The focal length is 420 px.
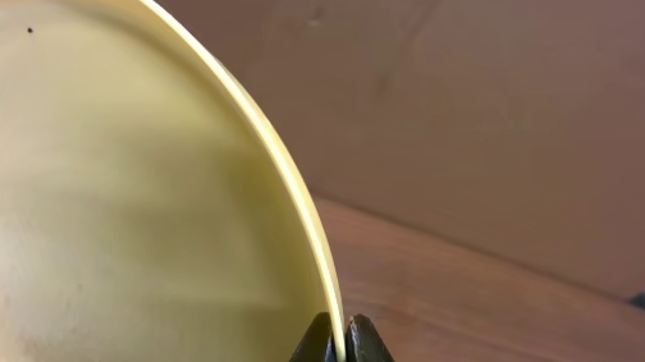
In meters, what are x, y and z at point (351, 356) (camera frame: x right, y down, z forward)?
(0.005, 0.032, 0.074)

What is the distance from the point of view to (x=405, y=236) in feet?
1.96

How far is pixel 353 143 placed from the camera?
0.52m

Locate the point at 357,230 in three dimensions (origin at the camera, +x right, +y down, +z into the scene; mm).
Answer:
(48, 68, 562)

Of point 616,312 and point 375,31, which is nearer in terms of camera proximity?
point 375,31

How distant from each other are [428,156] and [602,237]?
1.124ft

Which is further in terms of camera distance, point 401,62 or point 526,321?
point 526,321

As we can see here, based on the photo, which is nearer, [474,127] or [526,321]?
[474,127]

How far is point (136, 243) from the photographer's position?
13.5 cm

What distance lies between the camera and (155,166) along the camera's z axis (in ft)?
0.41

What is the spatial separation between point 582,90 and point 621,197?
8.45 inches

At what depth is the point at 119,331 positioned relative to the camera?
5.61 inches

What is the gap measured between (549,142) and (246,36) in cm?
38.7

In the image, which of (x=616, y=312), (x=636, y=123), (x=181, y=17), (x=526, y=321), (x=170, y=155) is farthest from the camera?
(x=616, y=312)

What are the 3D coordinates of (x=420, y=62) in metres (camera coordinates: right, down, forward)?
(0.106, -0.128, 0.443)

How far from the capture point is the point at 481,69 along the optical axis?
0.45 m

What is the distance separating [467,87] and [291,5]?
213 mm

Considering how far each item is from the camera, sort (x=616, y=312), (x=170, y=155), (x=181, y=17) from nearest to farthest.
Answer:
(x=170, y=155) < (x=181, y=17) < (x=616, y=312)

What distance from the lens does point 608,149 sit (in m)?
0.52

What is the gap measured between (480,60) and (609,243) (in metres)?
0.42

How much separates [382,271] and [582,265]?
1.311 ft

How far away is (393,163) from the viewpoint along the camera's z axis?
54.2cm

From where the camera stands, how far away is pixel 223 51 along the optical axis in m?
0.44
